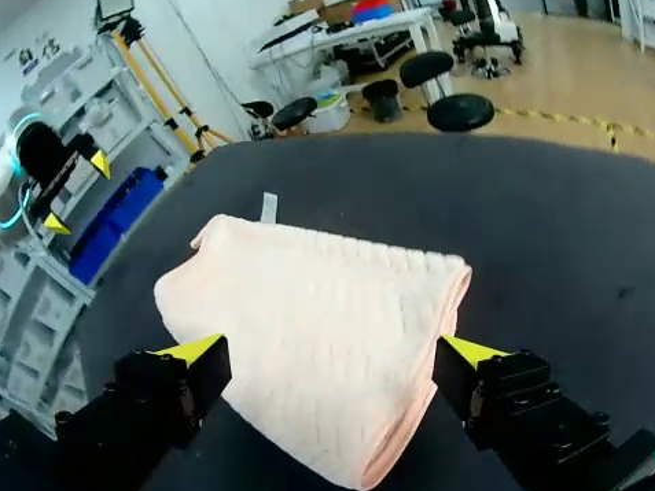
Q1. How long would a straight line from the spot at pixel (301, 81) to the spot at pixel (177, 364) be?
Options: 271.0cm | 586.8cm | 398.7cm | 184.1cm
A1. 271.0cm

Q2. Tell me how far into the scene the spot at pixel (301, 81) sits, measured from the camera.
Options: 1369.5cm | 231.2cm | 756.9cm | 418.3cm
A2. 231.2cm

Q3. camera distance: the spot at pixel (125, 209) less than the spot at pixel (352, 253)?
Options: Yes | No
A3. No

